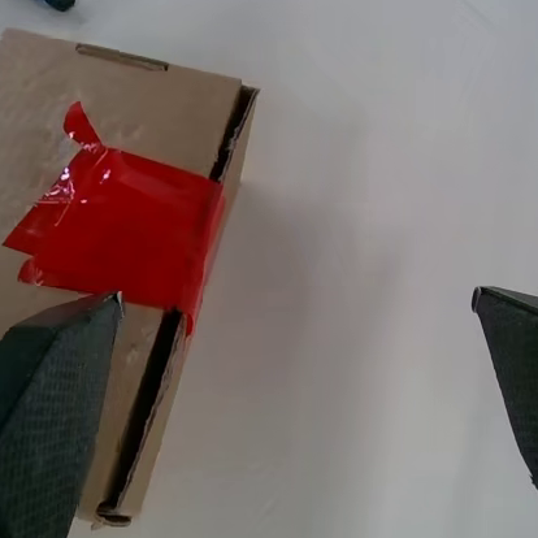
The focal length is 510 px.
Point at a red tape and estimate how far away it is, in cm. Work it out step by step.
Location: (125, 222)
Edges: (48, 191), (208, 268)
Size in the image = sqrt((208 - 48)^2 + (268 - 191)^2) = 178 px
Physical size ≈ 5.0 cm
Depth = focal length * physical size / size in the image = 510 * 5.0 / 178 = 14.3 cm
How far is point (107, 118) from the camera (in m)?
0.16
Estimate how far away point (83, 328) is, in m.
0.08
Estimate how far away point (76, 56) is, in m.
0.17
